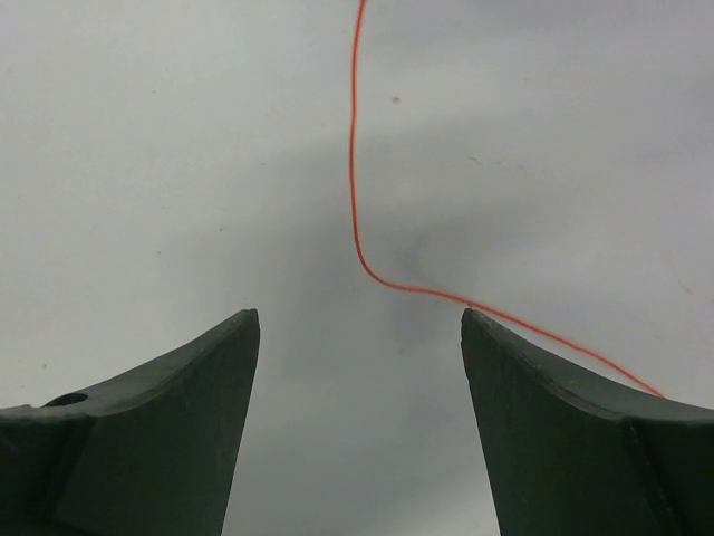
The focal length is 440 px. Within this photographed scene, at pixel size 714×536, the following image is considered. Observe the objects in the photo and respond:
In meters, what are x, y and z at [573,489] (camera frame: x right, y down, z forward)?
(0.035, 0.036, 0.071)

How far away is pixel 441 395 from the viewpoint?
23.7 cm

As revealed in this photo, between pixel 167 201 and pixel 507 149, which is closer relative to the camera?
pixel 167 201

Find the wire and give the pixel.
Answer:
(351, 168)

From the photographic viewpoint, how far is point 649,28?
0.293m

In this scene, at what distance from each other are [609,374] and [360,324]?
0.151 meters

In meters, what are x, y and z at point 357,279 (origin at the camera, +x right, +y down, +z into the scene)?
(-0.003, 0.005, 0.239)

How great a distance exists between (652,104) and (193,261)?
0.304 meters

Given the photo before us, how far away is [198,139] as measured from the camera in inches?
9.24

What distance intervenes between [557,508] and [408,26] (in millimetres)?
267

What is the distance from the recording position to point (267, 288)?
0.230 metres

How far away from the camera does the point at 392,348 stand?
237mm

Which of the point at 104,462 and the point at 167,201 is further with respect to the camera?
the point at 167,201

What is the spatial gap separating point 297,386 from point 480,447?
105 millimetres

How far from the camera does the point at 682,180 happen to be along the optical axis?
0.281 m

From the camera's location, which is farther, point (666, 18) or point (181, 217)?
point (666, 18)

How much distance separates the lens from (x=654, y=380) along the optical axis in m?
0.259

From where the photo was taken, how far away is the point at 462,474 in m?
0.234
